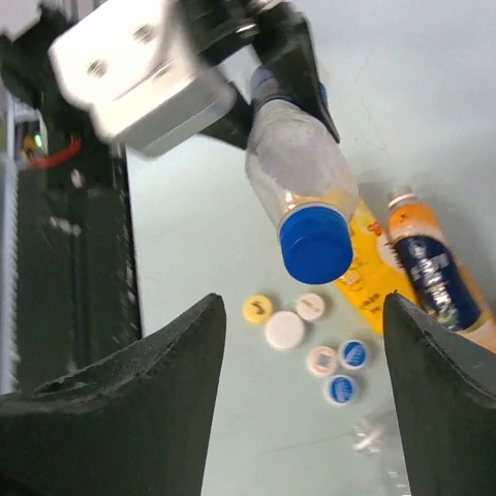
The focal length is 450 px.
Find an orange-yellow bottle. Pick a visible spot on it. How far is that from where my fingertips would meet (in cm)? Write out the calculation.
Where the fingertips would meet: at (302, 302), depth ≈ 14.9 cm
Orange-yellow bottle: at (451, 299), depth ≈ 42.6 cm
Ahead = object depth − fingertip depth = 42.6 − 14.9 = 27.7 cm
Right of the fingertips ≈ 14.1 cm
Down from the fingertips ≈ 3.1 cm
Straight-line distance = √(ahead² + right² + down²) = √(27.7² + 14.1² + 3.1²) = 31.2 cm
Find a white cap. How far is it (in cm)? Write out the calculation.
Position in the image: (283, 328)
Edges: (265, 330), (304, 330)
Apparent size = 304 − 265 = 39 px
Actual size ≈ 4.0 cm
Distance = focal length × actual size ÷ apparent size = 450 × 4.0 ÷ 39 = 46.2 cm
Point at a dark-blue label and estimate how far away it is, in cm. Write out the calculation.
Position in the image: (424, 253)
Edges: (415, 236), (462, 329)
Apparent size = √((462 − 415)² + (329 − 236)²) = 104 px
Actual size ≈ 9.9 cm
Distance = focal length × actual size ÷ apparent size = 450 × 9.9 ÷ 104 = 42.8 cm
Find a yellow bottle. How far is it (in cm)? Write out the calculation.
Position in the image: (375, 278)
Edges: (339, 289), (394, 250)
Apparent size = √((394 − 339)² + (289 − 250)²) = 67 px
Actual size ≈ 6.8 cm
Distance = focal length × actual size ÷ apparent size = 450 × 6.8 ÷ 67 = 45.7 cm
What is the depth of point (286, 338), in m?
0.447
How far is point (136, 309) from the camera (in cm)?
46.0
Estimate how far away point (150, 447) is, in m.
0.080
